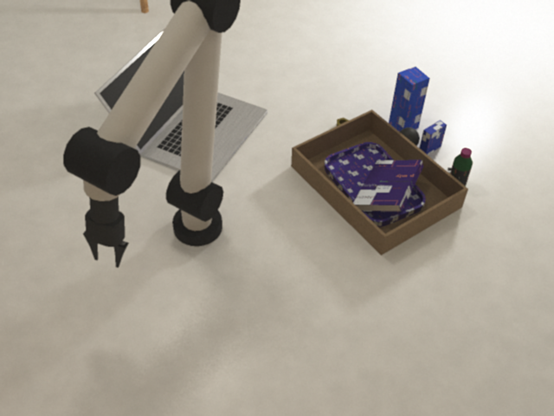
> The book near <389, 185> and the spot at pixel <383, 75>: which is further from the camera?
the spot at pixel <383, 75>
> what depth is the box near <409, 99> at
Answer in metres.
2.03 meters
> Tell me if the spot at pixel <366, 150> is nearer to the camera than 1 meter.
no
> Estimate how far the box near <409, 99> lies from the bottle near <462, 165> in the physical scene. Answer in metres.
0.26 meters
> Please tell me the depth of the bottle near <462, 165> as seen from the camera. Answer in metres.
1.91 meters
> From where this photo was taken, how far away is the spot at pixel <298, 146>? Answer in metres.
1.98 meters
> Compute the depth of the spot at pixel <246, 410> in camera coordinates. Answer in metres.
1.52 meters
